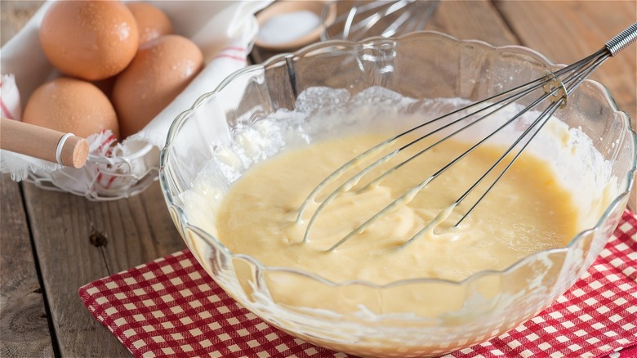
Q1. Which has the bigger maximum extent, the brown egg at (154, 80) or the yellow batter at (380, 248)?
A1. The yellow batter

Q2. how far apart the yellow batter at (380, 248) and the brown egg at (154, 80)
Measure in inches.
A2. 7.1 inches

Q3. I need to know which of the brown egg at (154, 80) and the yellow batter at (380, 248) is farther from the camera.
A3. The brown egg

